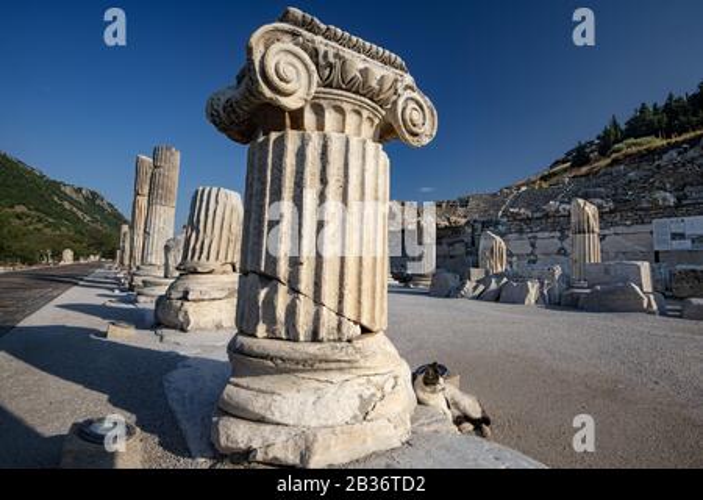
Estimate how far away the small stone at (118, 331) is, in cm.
449.2
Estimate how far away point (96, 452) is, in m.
1.666
